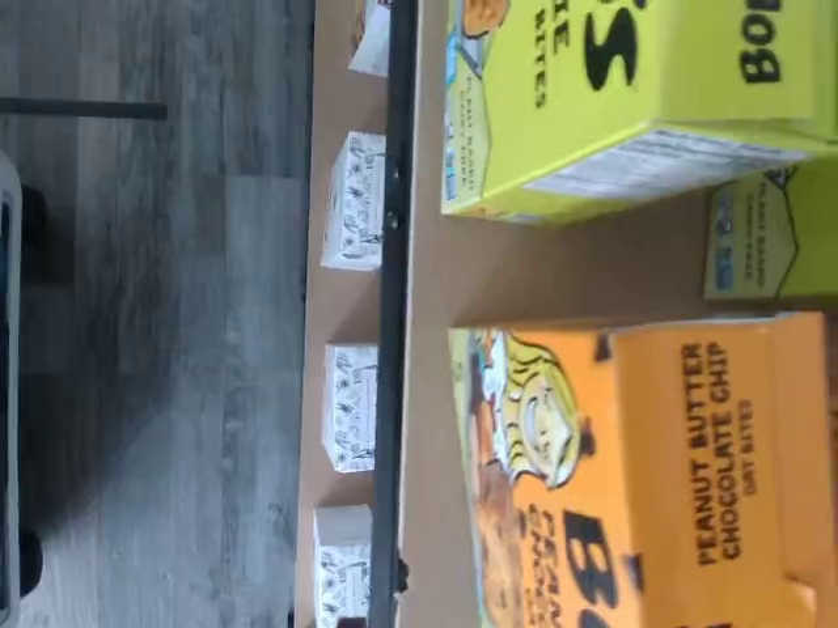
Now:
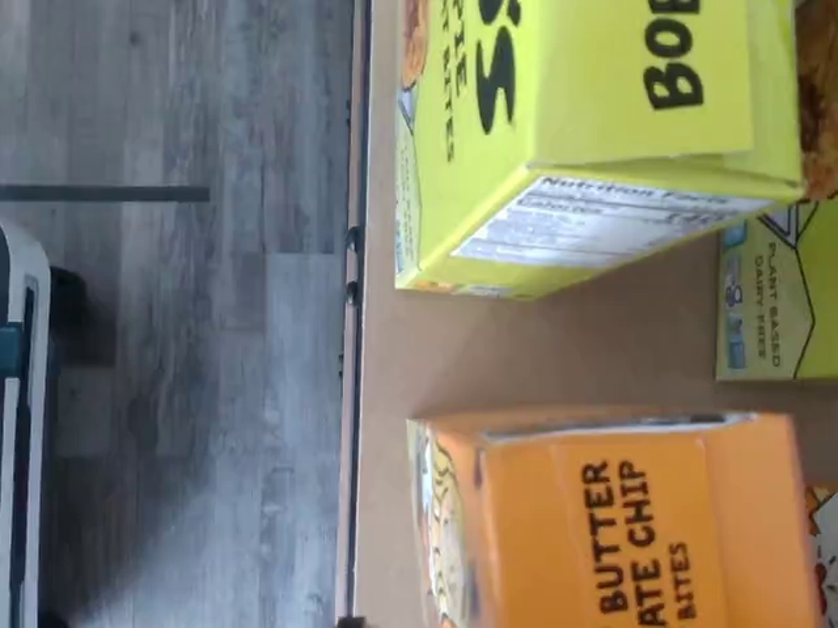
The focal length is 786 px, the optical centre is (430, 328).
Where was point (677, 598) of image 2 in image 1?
[742, 438]
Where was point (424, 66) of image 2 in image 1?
[504, 20]
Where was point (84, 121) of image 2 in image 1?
[36, 31]
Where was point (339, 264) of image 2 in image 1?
[299, 188]
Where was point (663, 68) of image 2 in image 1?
[753, 52]
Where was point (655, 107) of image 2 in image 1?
[747, 82]
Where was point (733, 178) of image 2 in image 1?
[792, 136]
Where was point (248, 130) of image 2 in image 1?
[206, 47]
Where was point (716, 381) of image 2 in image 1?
[704, 299]
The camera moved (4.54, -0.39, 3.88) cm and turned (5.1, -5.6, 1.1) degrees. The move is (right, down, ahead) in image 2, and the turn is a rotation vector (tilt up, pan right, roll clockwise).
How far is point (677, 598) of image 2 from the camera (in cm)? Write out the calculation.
Same point in image 1: (742, 438)
Lens distortion: small
Without the rotation = (742, 438) rotated by (-5.1, 5.6, -1.1) degrees = (844, 510)
Shift in x = 844 - 677 = 167 px
Pixels from centre = 844 - 430 = 414 px
Depth = (focal length * move right - pixels from centre * move ahead) / shift = (786 * 4.54 - 414 * 3.88) / 167 = (3568.44 - 1606.32) / 167 = 1962.12 / 167 = 11.7 cm
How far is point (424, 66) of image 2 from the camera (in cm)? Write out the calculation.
Same point in image 1: (504, 20)
Lens distortion: small
Without the rotation = (504, 20) rotated by (-5.1, 5.6, -1.1) degrees = (574, 93)
Shift in x = 574 - 424 = 150 px
Pixels from centre = 574 - 430 = 144 px
Depth = (focal length * move right - pixels from centre * move ahead) / shift = (786 * 4.54 - 144 * 3.88) / 150 = (3568.44 - 558.72) / 150 = 3009.72 / 150 = 20.1 cm
